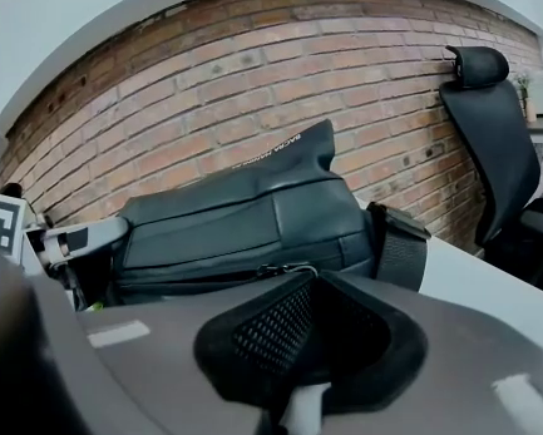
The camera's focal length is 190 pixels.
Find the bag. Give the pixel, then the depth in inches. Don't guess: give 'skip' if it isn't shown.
235,208, 5.8 inches
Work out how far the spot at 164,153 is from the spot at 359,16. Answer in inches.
Approx. 27.6 inches.
